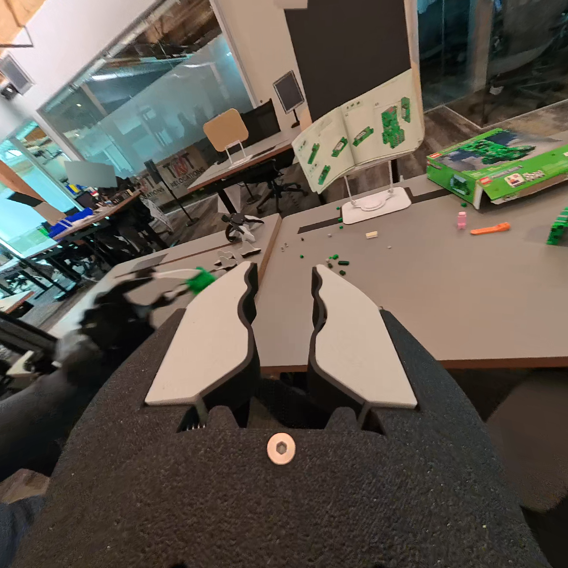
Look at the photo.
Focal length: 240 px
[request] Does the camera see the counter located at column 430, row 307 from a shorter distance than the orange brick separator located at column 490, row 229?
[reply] Yes.
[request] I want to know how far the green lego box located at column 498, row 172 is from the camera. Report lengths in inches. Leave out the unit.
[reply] 24.0
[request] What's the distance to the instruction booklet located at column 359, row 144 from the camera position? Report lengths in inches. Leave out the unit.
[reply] 28.4
